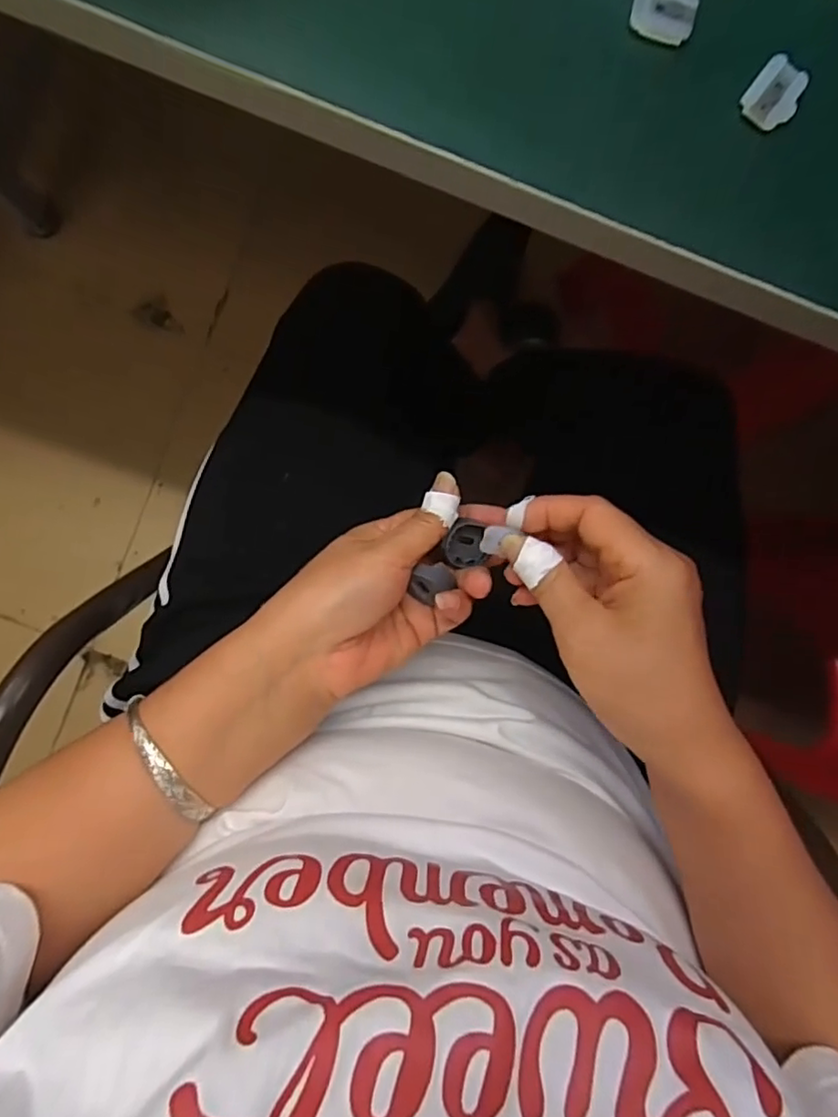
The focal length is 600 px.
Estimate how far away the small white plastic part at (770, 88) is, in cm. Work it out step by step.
Endpoints: (797, 67), (751, 125)
Real span ≈ 2.5 cm
Span in the image = √((797 - 751)² + (125 - 67)²) = 74 px
Depth = focal length × real span / span in the image = 600 × 2.5 / 74 = 20.3 cm
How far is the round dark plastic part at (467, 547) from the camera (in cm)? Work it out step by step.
Endpoints: (465, 519), (465, 569)
Real span ≈ 2.7 cm
Span in the image = 569 - 519 = 50 px
Depth = focal length × real span / span in the image = 600 × 2.7 / 50 = 32.4 cm
